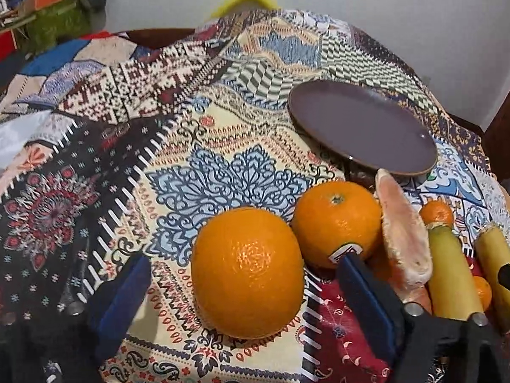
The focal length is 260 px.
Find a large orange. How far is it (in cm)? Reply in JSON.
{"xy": [247, 262], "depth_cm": 10.2}
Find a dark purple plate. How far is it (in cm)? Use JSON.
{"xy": [365, 128], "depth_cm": 28.9}
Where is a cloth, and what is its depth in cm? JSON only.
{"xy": [172, 137], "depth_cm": 20.8}
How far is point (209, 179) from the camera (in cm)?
19.3
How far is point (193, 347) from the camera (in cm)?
11.7
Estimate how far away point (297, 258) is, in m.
0.11
